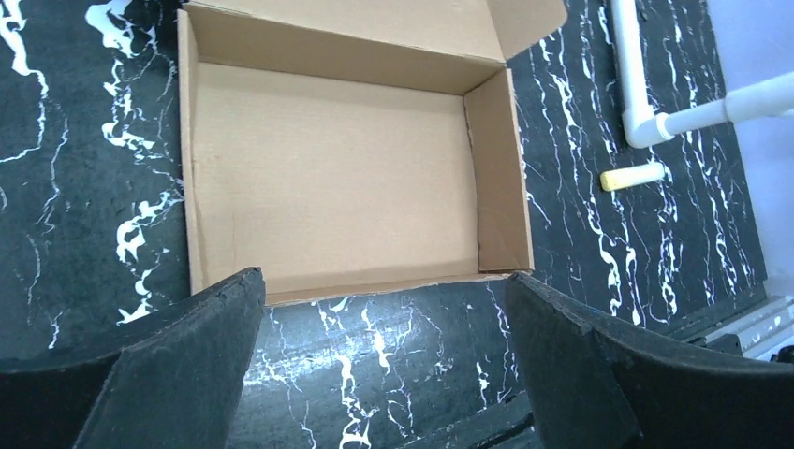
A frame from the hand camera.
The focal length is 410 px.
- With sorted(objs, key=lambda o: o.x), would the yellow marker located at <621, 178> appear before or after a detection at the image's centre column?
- after
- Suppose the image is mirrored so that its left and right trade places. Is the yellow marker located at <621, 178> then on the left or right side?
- left
